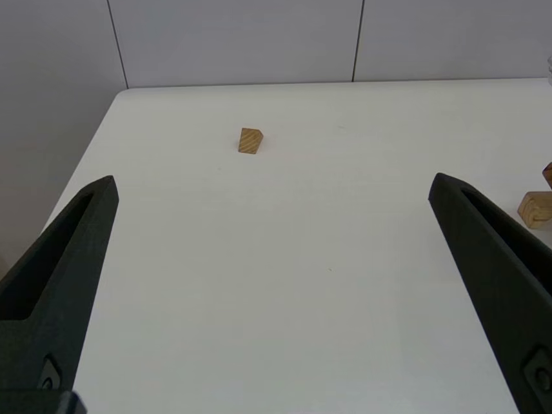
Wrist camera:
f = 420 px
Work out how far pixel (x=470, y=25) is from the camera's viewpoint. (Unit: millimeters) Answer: 691 millimeters
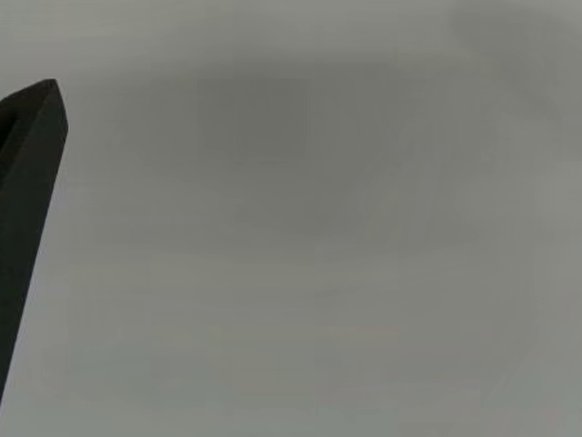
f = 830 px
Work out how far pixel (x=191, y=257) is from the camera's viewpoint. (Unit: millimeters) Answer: 257 millimeters
